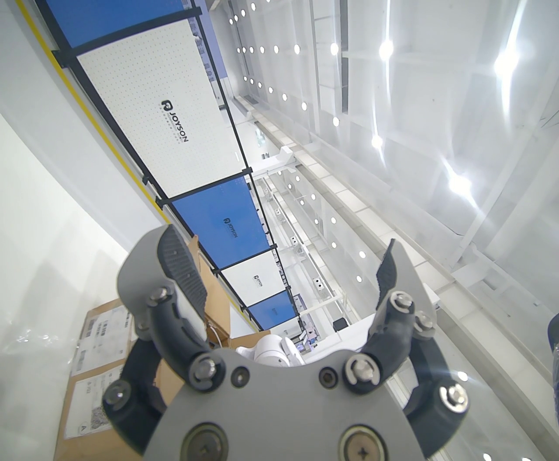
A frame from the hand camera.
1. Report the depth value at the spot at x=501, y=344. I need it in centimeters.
592.2
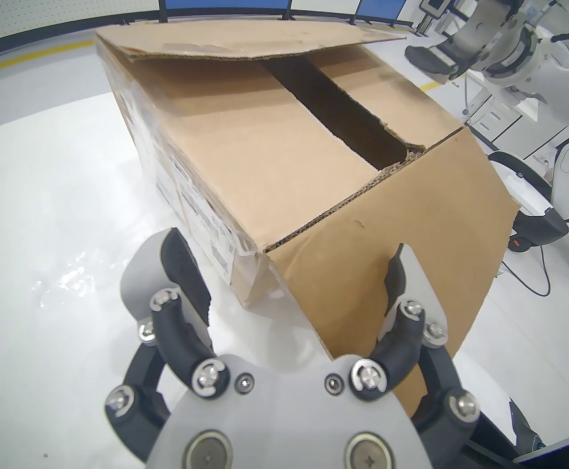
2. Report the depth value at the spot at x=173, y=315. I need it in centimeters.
7.2
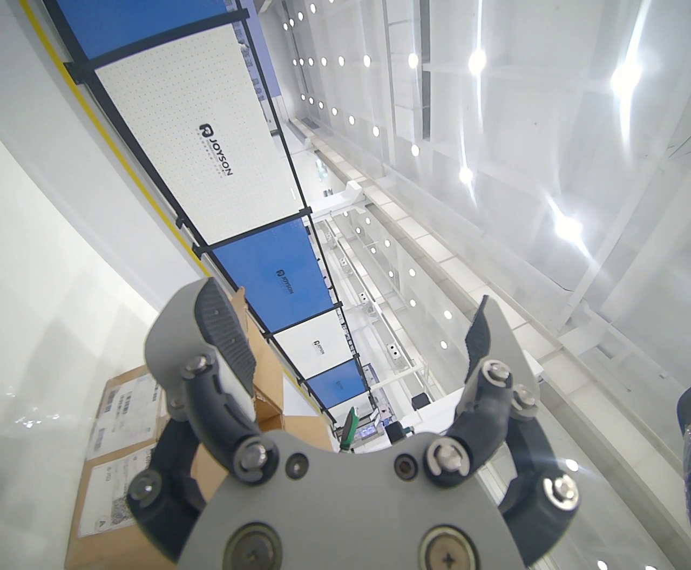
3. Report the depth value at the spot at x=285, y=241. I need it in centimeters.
270.2
